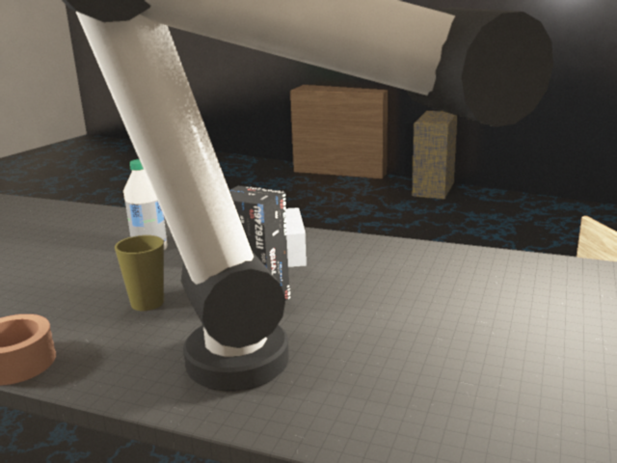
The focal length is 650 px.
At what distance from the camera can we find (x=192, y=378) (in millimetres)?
836

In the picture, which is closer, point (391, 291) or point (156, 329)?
point (156, 329)

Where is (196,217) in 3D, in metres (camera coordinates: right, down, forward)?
(-0.129, -0.016, 0.744)

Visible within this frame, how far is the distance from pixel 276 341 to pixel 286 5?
0.43 metres

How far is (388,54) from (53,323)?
2.215ft

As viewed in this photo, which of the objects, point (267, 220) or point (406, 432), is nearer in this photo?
point (406, 432)

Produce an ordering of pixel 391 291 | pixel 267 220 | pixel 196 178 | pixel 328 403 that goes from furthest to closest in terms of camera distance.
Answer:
pixel 391 291 > pixel 267 220 > pixel 328 403 > pixel 196 178

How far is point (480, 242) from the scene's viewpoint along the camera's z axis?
2772mm

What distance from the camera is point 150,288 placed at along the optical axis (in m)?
1.01

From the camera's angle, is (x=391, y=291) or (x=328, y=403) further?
(x=391, y=291)

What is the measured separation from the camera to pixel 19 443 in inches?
65.67

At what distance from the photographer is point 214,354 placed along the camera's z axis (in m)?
0.83

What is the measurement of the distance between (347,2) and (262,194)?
402mm

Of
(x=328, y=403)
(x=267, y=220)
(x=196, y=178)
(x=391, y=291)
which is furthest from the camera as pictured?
(x=391, y=291)

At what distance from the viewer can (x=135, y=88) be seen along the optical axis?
673 mm

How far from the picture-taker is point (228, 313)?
2.563 ft

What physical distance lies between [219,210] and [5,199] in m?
1.04

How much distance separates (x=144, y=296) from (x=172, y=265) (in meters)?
0.17

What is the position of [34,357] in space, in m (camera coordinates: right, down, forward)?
(-0.363, 0.167, 0.856)

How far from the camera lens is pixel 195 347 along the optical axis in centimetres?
85.0

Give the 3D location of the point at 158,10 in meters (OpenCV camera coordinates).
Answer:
(-0.147, -0.217, 0.635)

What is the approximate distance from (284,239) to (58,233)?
1.952ft

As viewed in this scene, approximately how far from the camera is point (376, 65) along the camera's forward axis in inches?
24.93
